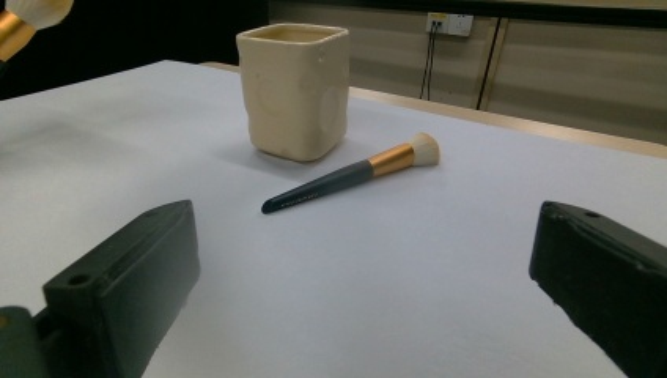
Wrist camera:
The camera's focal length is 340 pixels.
A curtain drawn across the picture starting from the left side would cover which first, the small brush seen at (29,16) or the copper ferrule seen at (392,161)? Answer in JSON. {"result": "the small brush"}
Discarding the one that sits higher in the picture, which of the copper ferrule or the cup is kept? Answer in JSON. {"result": "the copper ferrule"}
Reading the photo row by row from the top, which of the cup or the smaller makeup brush seen at (417,153) would you reach first? Answer in JSON. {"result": "the cup"}
Along the camera's left-right direction, which way would the copper ferrule have to move to get farther from the small brush seen at (29,16): right or left? Answer in JSON. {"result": "right"}
If the camera photo were rotated 360 degrees, which side of the cup would the smaller makeup brush seen at (417,153) appear on: left or right? Answer in JSON. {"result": "right"}
If the arm picks up objects in order from the right of the image to the left, which does it grab first, the cup or the smaller makeup brush seen at (417,153)? Answer in JSON. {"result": "the smaller makeup brush"}
